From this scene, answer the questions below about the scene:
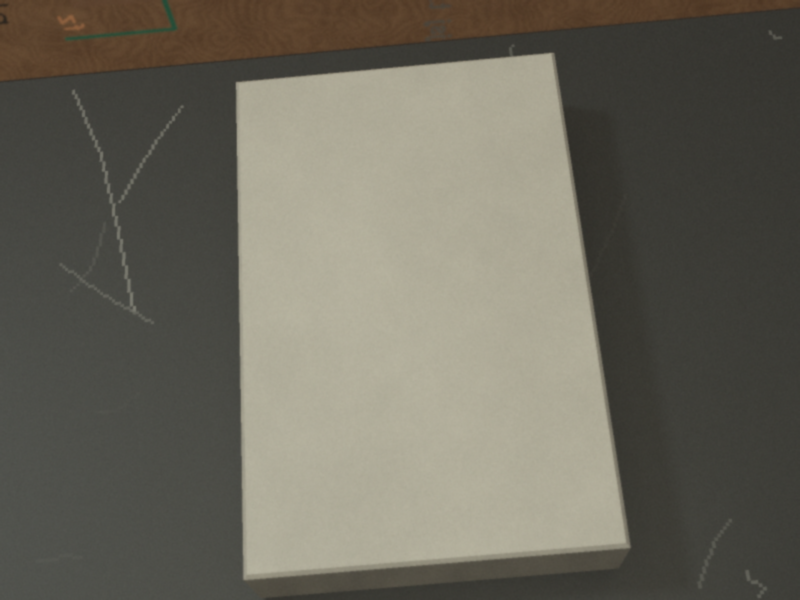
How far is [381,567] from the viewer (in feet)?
0.715

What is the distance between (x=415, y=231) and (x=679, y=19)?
9.9 centimetres

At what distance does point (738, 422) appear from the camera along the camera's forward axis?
247mm

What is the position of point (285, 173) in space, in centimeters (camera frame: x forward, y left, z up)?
(25.4, 2.5, 2.8)

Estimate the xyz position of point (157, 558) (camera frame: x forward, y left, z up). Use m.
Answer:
(0.242, 0.051, -0.054)

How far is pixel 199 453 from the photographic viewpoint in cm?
25.1

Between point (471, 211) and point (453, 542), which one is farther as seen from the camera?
point (471, 211)

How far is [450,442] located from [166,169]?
105mm

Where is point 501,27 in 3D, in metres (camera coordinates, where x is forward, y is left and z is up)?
(0.682, -0.060, 0.162)

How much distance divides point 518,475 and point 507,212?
0.058 m

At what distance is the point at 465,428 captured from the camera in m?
0.228

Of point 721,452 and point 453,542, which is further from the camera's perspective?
point 721,452

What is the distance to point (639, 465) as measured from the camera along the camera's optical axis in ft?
0.801

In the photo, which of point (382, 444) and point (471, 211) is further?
point (471, 211)

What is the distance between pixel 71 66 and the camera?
687 mm

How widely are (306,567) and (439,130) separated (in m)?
0.100

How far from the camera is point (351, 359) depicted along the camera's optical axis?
0.235 meters

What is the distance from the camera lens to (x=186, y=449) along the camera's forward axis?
25.1 cm

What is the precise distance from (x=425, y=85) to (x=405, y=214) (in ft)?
0.110

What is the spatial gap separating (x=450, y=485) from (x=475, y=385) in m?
0.021

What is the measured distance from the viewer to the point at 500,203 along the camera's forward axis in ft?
0.813
